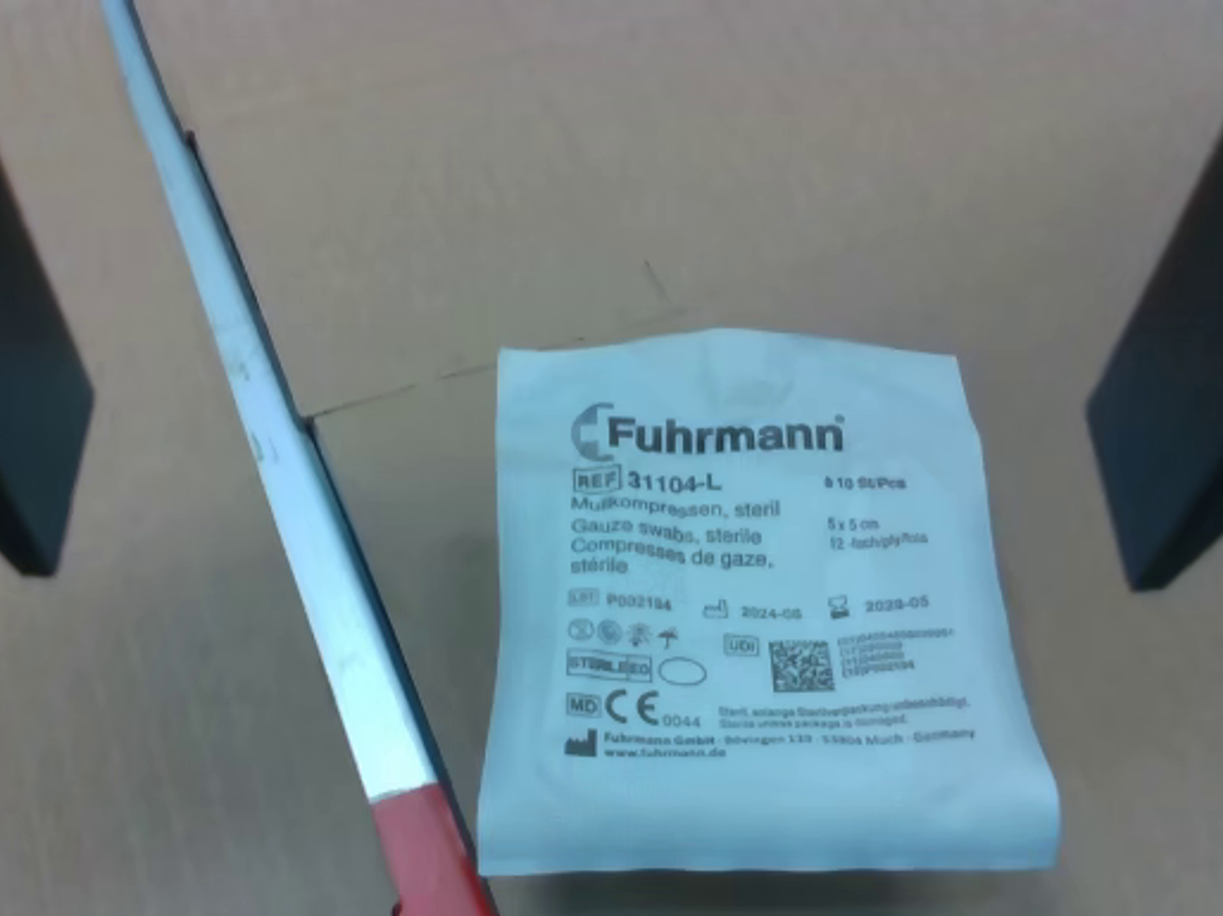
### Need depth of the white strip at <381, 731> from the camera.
about 23.0 centimetres

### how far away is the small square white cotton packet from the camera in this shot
about 19.8 centimetres

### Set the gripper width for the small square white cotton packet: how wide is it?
about 6.8 centimetres

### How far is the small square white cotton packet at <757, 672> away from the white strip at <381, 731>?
about 6.4 centimetres

